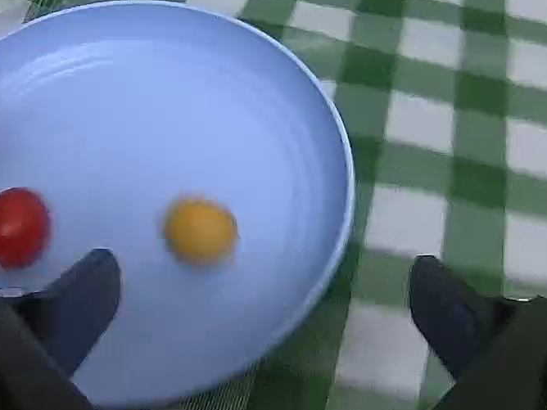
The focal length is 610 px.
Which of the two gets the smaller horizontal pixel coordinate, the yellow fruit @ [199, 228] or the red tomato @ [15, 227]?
the red tomato
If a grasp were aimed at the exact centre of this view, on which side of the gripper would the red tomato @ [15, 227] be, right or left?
left
